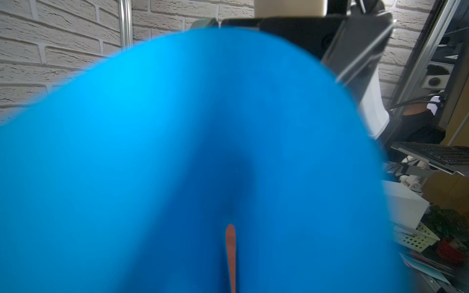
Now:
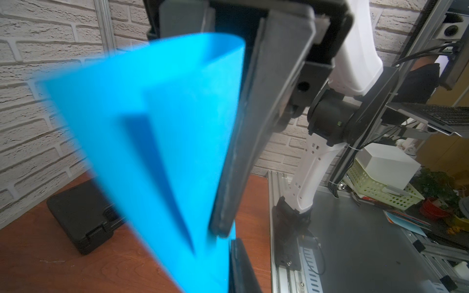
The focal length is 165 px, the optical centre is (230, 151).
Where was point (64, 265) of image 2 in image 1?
out of view
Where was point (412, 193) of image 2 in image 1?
[426, 233]
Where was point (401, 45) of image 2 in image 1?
[392, 92]
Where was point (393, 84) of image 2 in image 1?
[392, 129]
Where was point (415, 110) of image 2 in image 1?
[414, 149]
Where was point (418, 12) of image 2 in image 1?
[402, 66]
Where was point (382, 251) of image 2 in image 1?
out of view
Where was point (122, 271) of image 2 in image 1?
out of view
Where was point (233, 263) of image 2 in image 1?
moved
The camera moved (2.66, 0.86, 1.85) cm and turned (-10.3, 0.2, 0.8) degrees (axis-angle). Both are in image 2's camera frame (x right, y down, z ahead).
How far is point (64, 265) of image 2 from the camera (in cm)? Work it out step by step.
Match in image 1: out of view, so can't triangulate
Depth ≈ 37.4 cm
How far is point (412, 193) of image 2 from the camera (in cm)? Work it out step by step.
Match in image 1: (426, 233)
Lens distortion: small, but non-square pixels can throw off triangulation
Depth ≈ 66.6 cm
